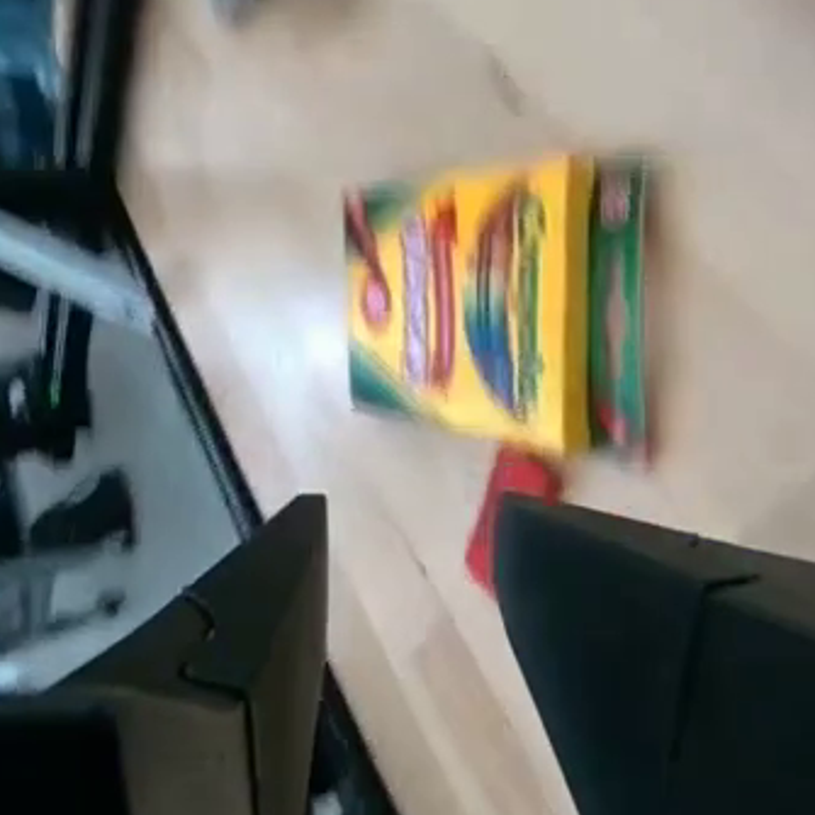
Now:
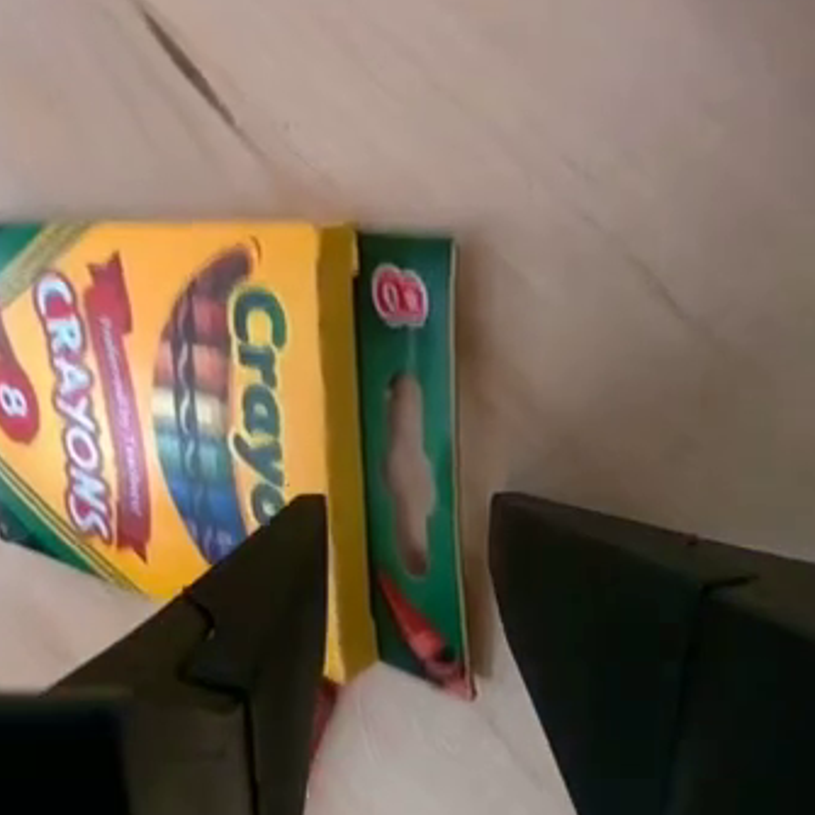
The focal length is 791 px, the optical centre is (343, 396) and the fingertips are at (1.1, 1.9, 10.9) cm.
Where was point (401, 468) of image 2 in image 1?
[611, 312]
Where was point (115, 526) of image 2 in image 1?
[432, 366]
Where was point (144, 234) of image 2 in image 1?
[470, 176]
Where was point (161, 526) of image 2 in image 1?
[461, 361]
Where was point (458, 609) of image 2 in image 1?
[639, 403]
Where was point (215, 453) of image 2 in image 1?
[498, 312]
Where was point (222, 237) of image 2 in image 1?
[512, 166]
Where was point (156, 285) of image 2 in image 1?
[473, 210]
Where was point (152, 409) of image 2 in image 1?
[463, 290]
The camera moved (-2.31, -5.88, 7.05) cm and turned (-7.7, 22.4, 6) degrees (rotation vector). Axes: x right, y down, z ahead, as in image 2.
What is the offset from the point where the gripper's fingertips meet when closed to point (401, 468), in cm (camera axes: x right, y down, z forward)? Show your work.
Match in image 1: (611, 312)
Lens distortion: small
Corrected for the turn = (611, 312) rotated by (7.7, -22.4, -6) degrees = (279, 197)
Disparity in y = 197 - 468 = -271 px
Pixels from centre = 197 - 396 = -199 px
Depth = (focal length * move down - pixels from centre * move ahead) / disparity = (791 * (-5.88) - (-199) * 7.05) / (-271) = (-4651.08 - (-1402.95)) / (-271) = -3248.13 / (-271) = 12.0 cm
Right of the camera = (x - centre x) * depth / focal length = (401 - 343) * 12.0 / 791 = 0.9 cm
Down from the camera = (y - centre y) * depth / focal length = (468 - 396) * 12.0 / 791 = 1.1 cm
From the fingertips = (right, down, depth) - fingertips = (0.9, 1.1, 12.0) - (1.1, 1.9, 10.9) = (-0.2, -0.8, 1.1) cm
Would the fingertips close on that exact spot? maybe
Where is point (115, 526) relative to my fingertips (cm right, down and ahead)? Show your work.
Match in image 1: (432, 366)
Lens distortion: small
Corrected for the turn = (432, 366) rotated by (7.7, -22.4, -6) degrees = (106, 261)
Disparity in y = 261 - 526 = -265 px
Pixels from centre = 261 - 396 = -135 px
Depth = (focal length * move down - pixels from centre * move ahead) / disparity = (791 * (-5.88) - (-135) * 7.05) / (-265) = (-4651.08 - (-951.75)) / (-265) = -3699.33 / (-265) = 14.0 cm
Right of the camera = (x - centre x) * depth / focal length = (115 - 343) * 14.0 / 791 = -4.0 cm
Down from the camera = (y - centre y) * depth / focal length = (526 - 396) * 14.0 / 791 = 2.3 cm
From the fingertips = (right, down, depth) - fingertips = (-4.0, 2.3, 14.0) - (1.1, 1.9, 10.9) = (-5.1, 0.4, 3.1) cm
Would the fingertips close on that exact spot? no
